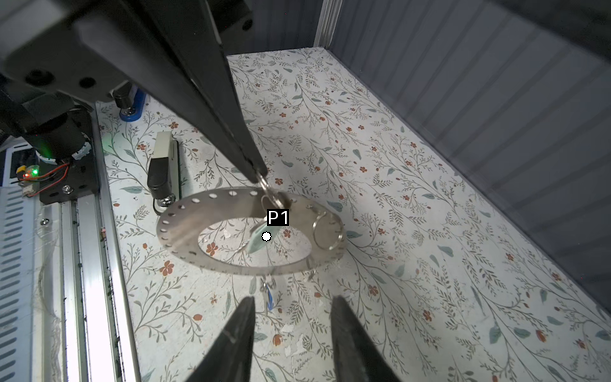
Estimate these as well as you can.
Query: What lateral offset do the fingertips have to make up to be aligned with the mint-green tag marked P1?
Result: left: 14 millimetres
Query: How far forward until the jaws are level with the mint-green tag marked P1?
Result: approximately 35 millimetres
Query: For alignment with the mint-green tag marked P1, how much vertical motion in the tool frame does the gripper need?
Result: up: 9 millimetres
